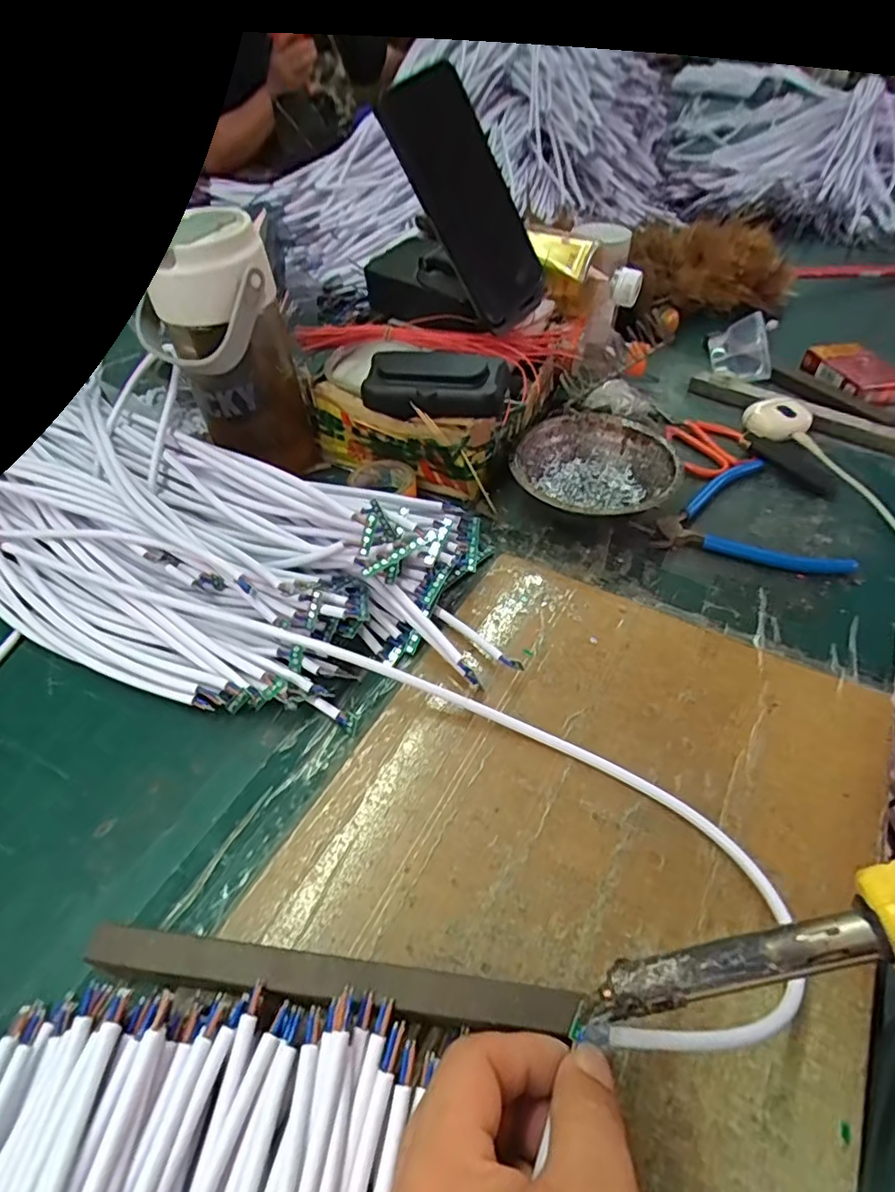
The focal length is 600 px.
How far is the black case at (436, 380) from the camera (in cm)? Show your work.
Edges: (361, 385), (511, 385)
Real span parallel to the image plane ≈ 11.2 cm
Span in the image = 511 - 361 = 150 px
Distance = focal length · real span / span in the image = 600 · 11.2 / 150 = 44.8 cm
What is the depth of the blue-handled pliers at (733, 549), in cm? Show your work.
Edges: (643, 526), (859, 569)
Real span parallel to the image plane ≈ 16.7 cm
Span in the image = √((859 - 643)² + (569 - 526)²) = 220 px
Distance = focal length · real span / span in the image = 600 · 16.7 / 220 = 45.5 cm
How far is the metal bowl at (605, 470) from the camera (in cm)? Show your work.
Edges: (509, 466), (680, 466)
Real span parallel to the image plane ≈ 13.4 cm
Span in the image = 680 - 509 = 171 px
Distance = focal length · real span / span in the image = 600 · 13.4 / 171 = 47.0 cm
